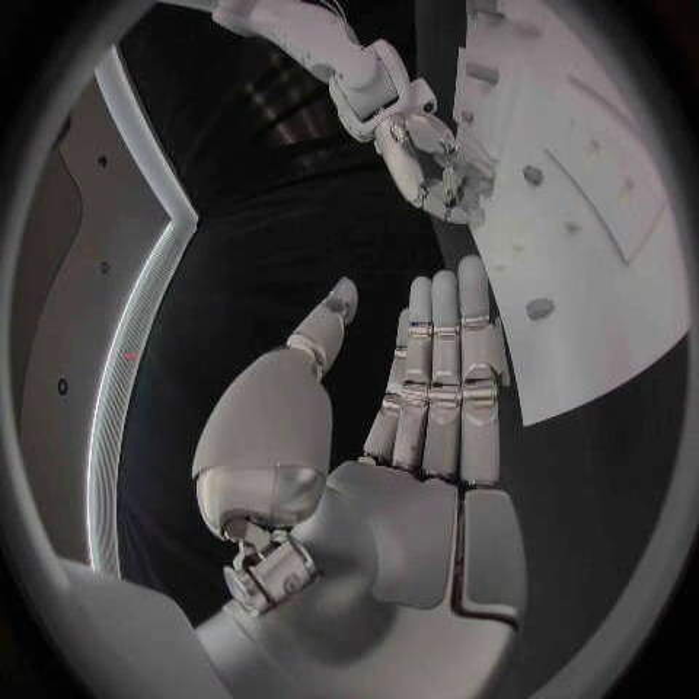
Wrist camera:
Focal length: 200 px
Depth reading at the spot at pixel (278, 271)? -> 91.2 cm.
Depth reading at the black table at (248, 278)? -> 91.4 cm.
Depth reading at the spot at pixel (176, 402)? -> 67.2 cm.
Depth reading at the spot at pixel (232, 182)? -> 112.0 cm.
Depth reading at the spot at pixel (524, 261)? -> 14.6 cm.
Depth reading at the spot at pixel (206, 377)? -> 72.1 cm.
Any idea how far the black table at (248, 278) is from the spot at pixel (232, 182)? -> 82.7 cm.
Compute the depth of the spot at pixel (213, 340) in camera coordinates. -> 79.1 cm.
